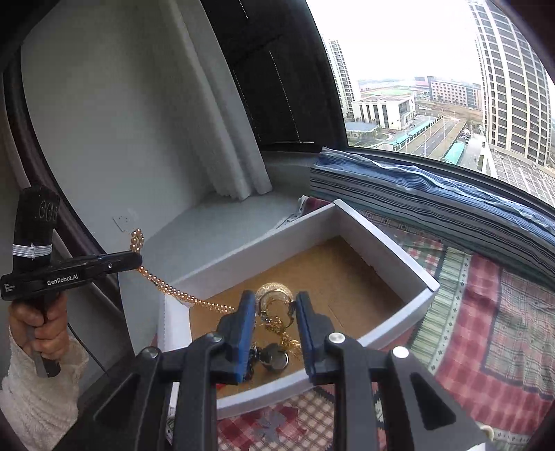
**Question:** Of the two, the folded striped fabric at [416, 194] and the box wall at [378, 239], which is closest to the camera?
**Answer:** the box wall

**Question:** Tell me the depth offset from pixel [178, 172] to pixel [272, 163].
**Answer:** approx. -130 mm

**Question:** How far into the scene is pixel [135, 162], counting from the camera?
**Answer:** approx. 770 mm

